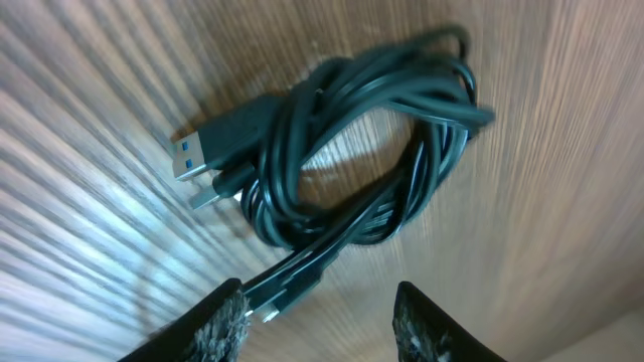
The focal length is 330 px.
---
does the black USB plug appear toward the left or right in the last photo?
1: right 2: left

2

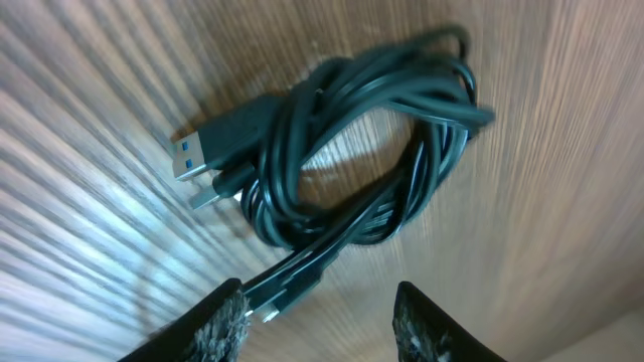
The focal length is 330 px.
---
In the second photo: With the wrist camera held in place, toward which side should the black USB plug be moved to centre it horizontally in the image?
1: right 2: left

1

